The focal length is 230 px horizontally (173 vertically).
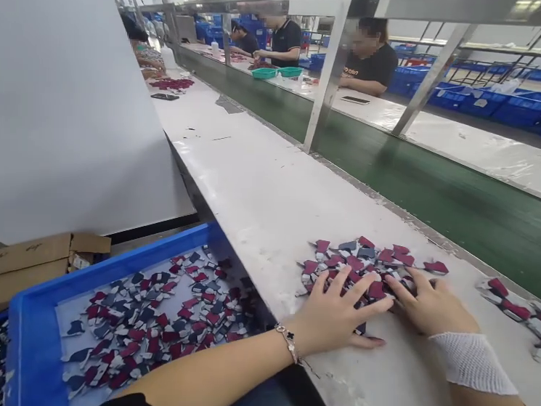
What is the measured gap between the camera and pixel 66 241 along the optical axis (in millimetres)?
1052

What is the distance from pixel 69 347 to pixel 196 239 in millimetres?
416

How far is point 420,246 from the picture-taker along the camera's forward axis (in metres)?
0.515

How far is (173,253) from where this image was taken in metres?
0.680

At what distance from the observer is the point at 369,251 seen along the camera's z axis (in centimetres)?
49.0

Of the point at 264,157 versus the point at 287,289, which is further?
the point at 264,157

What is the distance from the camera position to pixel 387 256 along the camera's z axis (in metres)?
0.467

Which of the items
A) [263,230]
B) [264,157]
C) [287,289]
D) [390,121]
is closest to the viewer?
[287,289]

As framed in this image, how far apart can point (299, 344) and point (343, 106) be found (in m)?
1.311

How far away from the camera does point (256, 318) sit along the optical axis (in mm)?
574

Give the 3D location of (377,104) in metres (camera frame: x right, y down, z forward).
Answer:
(0.594, -0.739, 1.291)

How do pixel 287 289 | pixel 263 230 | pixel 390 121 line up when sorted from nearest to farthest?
pixel 287 289
pixel 263 230
pixel 390 121

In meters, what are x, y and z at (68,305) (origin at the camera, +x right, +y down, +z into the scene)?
(-0.529, 0.353, 0.573)

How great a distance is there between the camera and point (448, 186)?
28.25 inches

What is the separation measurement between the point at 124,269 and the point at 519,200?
117.2cm

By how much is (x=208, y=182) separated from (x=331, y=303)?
1.633 ft

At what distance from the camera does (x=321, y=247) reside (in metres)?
0.489

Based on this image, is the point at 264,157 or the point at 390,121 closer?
the point at 264,157

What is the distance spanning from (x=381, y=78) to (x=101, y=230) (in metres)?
2.265

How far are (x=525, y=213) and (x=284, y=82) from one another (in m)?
1.563

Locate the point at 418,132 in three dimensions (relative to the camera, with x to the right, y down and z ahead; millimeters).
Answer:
(648, -414, 1026)

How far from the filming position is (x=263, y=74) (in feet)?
5.124
